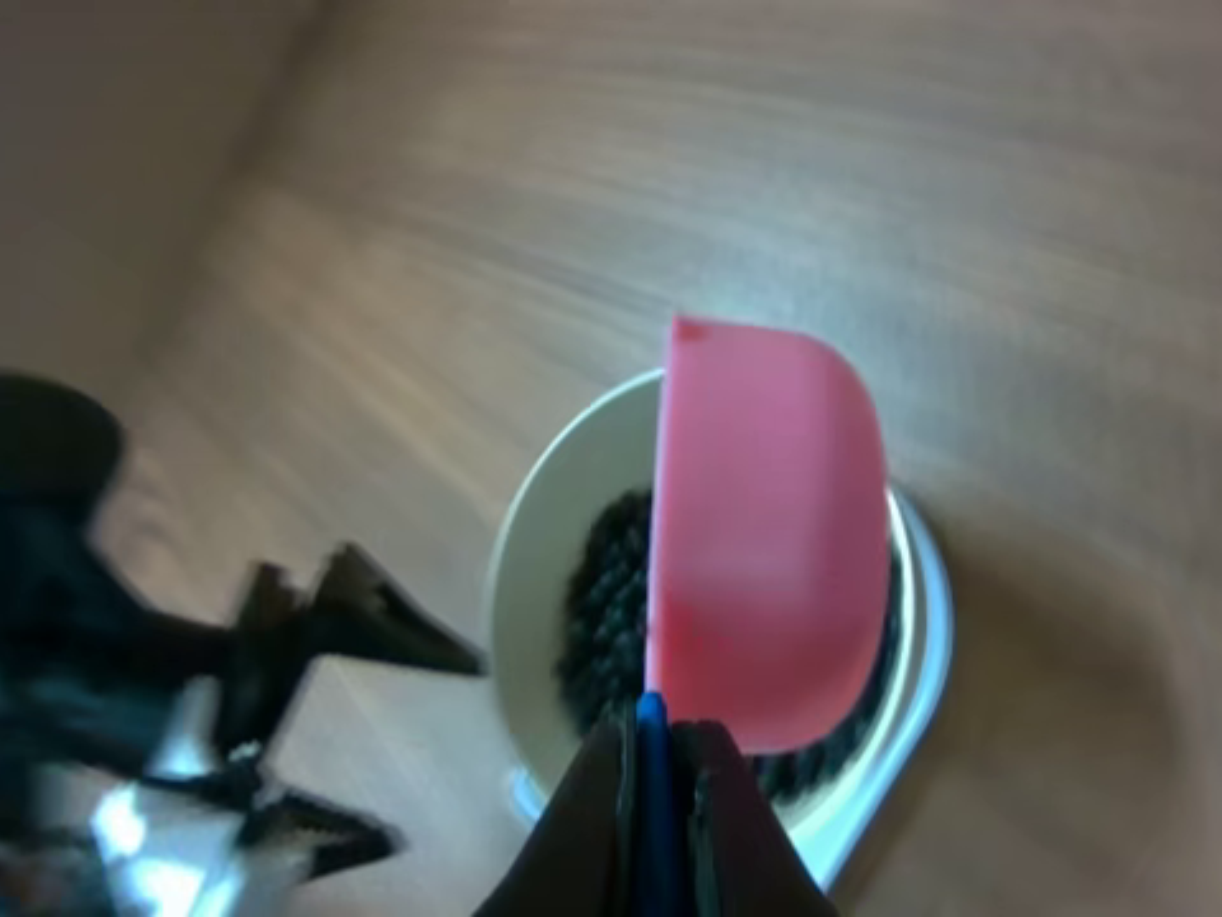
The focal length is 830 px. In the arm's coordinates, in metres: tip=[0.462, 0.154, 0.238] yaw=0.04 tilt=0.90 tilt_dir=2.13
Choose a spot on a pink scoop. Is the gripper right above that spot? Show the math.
Pink scoop: at (770, 472)
Where the gripper would land: (1030, 738)
Error right in the picture ≈ 0.004 m
Error up in the picture ≈ 0.040 m
Picture right, in the arm's axes = (cos(yaw), sin(yaw)) = (cos(0.04), sin(0.04)) = (0.999, 0.040)
Picture up, in the arm's axes = (-sin(yaw), cos(yaw)) = (-0.040, 0.999)
Move = error right * picture right + error up * picture up = 0.004 * (0.999, 0.040) + 0.040 * (-0.040, 0.999) = (0.002, 0.040) m
New position = tip + move = (0.462, 0.154) + (0.002, 0.040) = (0.464, 0.194) m
Length of the move = sqrt(0.002^2 + 0.040^2) = 0.040 m
Lined up (within 0.02 m)? 0.040 >= 0.02, so no
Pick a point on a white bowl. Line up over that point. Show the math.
White bowl: at (596, 462)
Where the gripper would land: (1030, 738)
Error right in the picture ≈ -0.139 m
Error up in the picture ≈ 0.105 m
Picture right, in the arm's axes = (cos(yaw), sin(yaw)) = (cos(0.04), sin(0.04)) = (0.999, 0.040)
Picture up, in the arm's axes = (-sin(yaw), cos(yaw)) = (-0.040, 0.999)
Move = error right * picture right + error up * picture up = -0.139 * (0.999, 0.040) + 0.105 * (-0.040, 0.999) = (-0.143, 0.099) m
New position = tip + move = (0.462, 0.154) + (-0.143, 0.099) = (0.319, 0.253) m
Length of the move = sqrt((-0.143)^2 + 0.099^2) = 0.174 m
Lined up before moving (within 0.02 m)? 0.174 >= 0.02, so no
